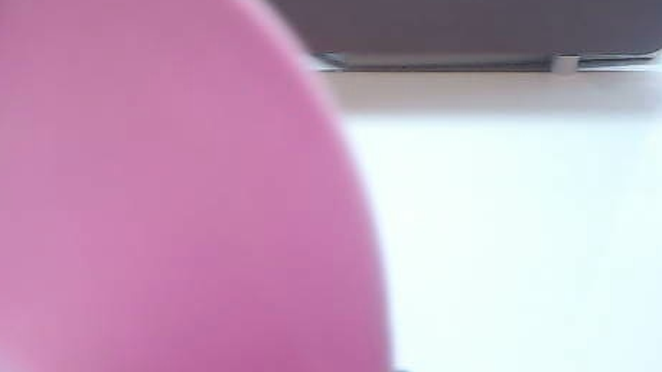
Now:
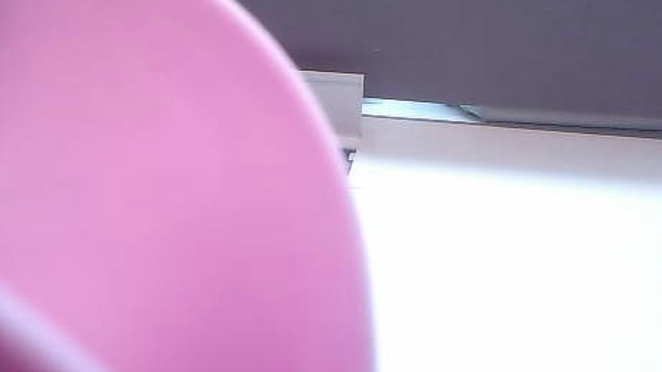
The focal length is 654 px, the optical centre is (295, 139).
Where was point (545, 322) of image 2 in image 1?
[427, 243]
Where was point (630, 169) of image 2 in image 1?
[478, 101]
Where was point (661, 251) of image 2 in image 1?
[512, 170]
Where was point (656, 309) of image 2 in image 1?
[515, 219]
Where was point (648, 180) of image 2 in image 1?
[493, 110]
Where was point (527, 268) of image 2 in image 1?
[404, 199]
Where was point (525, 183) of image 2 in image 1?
[392, 123]
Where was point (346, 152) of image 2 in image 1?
hidden
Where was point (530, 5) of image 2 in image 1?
out of view
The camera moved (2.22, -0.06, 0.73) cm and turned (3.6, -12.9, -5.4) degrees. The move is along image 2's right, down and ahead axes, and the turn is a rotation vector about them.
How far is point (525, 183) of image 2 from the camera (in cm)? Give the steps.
Match in image 1: (392, 123)
Lens distortion: small
With the camera's turn undone = (392, 123) rotated by (-3.6, 12.9, 5.4) degrees = (550, 182)
Shift in x = 550 − 525 = 25 px
Pixels from centre = 550 − 295 = 255 px
Depth = (focal length × move right − pixels from centre × move ahead) / shift = (654 × 2.22 − 255 × 0.73) / 25 = (1451.88 − 186.15) / 25 = 1265.73 / 25 = 50.6 cm
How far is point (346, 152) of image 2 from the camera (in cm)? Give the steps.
Match in image 1: hidden, so can't triangulate
Depth ≈ 54.8 cm
